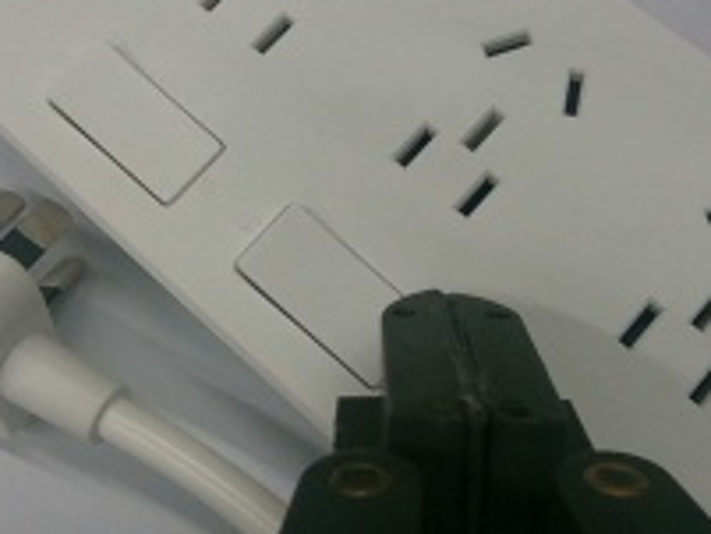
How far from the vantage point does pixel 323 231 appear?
120mm

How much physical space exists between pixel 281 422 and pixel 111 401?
0.104ft

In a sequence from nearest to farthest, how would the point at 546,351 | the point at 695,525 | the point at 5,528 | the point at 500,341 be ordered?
1. the point at 695,525
2. the point at 500,341
3. the point at 546,351
4. the point at 5,528

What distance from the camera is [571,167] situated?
0.392 feet

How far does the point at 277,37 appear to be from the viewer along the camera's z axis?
13.3 centimetres

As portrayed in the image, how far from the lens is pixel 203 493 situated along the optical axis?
0.11 m

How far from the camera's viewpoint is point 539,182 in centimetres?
11.9

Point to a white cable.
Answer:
[178,461]

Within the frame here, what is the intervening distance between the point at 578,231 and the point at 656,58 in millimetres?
32

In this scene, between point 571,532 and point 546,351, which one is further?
point 546,351

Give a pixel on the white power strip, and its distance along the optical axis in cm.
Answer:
[620,157], 11.9 cm

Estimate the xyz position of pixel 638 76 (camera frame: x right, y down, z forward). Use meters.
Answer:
(0.045, -0.030, 0.123)

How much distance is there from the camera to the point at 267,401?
138 mm

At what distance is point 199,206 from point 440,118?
0.133 feet

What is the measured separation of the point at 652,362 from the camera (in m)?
0.11

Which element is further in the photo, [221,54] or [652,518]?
[221,54]

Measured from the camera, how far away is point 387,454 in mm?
73

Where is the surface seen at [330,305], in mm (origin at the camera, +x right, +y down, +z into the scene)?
(-4, 6, 116)
